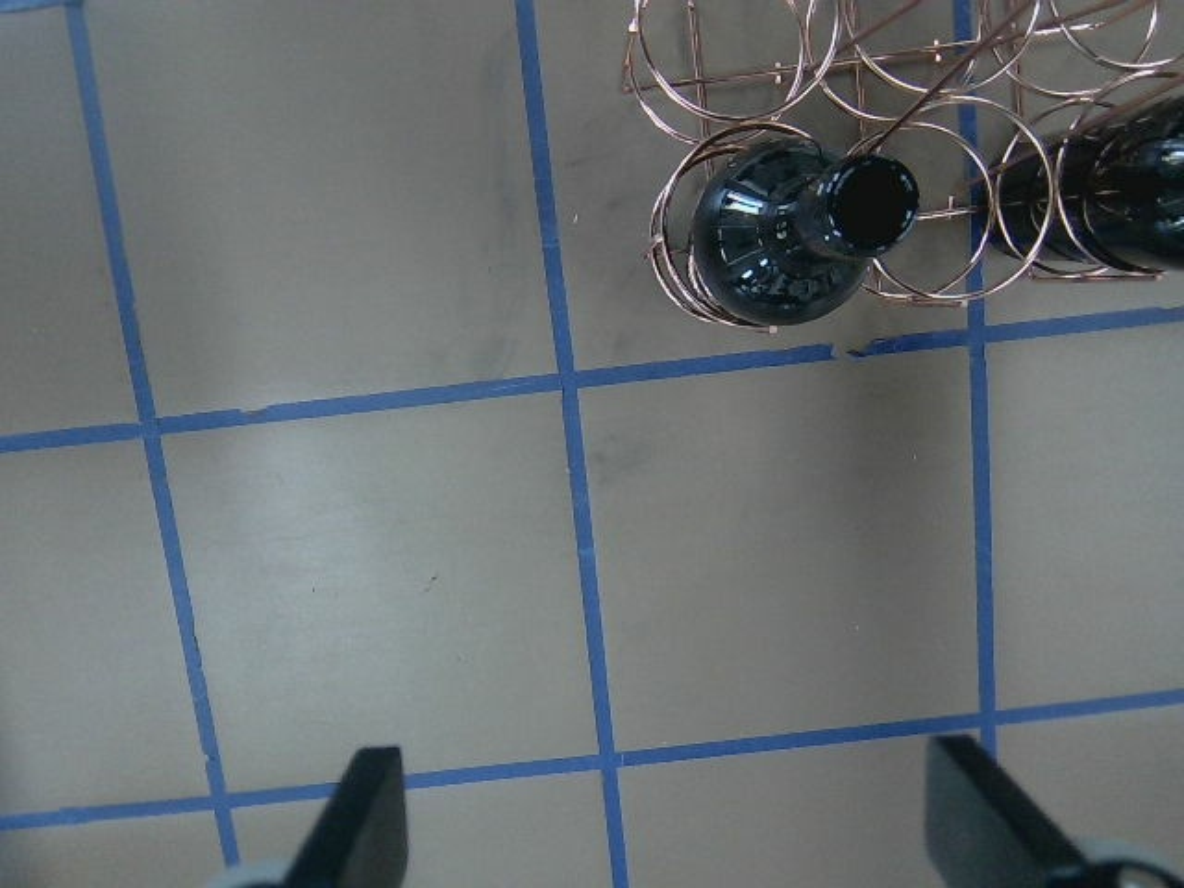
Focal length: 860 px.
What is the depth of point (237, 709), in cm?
52.6
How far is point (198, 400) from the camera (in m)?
0.494
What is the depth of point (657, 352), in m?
0.493
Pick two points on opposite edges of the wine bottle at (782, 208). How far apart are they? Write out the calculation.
Actual size ≈ 6.7 cm
Endpoints: (729, 161), (861, 278)
Apparent size = √((861 - 729)² + (278 - 161)²) = 176 px
